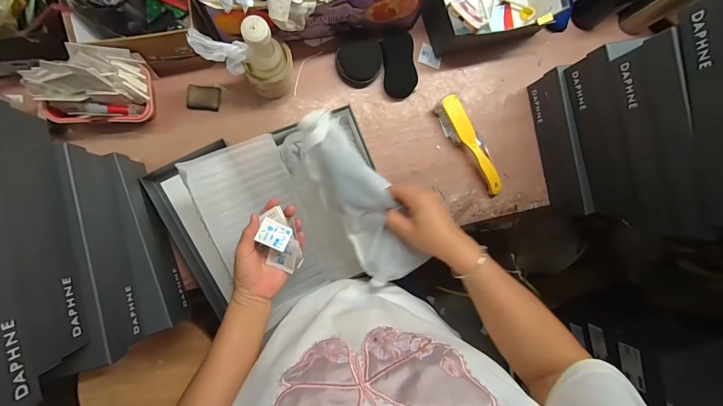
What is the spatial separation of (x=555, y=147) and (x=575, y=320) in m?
0.846

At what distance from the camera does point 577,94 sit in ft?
1.976

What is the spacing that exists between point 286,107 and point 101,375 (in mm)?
668

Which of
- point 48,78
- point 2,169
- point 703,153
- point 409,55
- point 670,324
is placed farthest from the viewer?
point 670,324

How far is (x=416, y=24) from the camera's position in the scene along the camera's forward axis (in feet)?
2.228

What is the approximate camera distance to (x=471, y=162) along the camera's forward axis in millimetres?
695

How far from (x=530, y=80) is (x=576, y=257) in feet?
2.475

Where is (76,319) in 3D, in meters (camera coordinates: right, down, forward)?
(-0.355, 0.145, 0.398)

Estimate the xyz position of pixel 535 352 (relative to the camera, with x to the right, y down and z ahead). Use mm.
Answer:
(204, 175, 376)

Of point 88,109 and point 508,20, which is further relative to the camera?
point 508,20

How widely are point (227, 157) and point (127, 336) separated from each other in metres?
0.300

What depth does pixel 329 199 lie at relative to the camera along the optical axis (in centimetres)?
47.9

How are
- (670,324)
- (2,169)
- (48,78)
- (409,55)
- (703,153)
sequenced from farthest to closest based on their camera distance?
(670,324), (409,55), (48,78), (703,153), (2,169)

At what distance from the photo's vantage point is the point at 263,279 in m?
0.454

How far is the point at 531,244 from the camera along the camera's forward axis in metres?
1.143

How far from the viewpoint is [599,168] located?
59.1 centimetres

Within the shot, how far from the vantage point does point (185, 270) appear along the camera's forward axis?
1.994ft

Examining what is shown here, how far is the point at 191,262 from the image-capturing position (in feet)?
1.962

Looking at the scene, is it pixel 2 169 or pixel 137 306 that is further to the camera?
pixel 137 306

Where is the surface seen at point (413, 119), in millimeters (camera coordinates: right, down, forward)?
(112, -178, 682)

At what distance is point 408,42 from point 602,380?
62.3cm

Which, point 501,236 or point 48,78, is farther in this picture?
point 501,236

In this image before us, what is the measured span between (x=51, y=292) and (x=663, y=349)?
1400mm
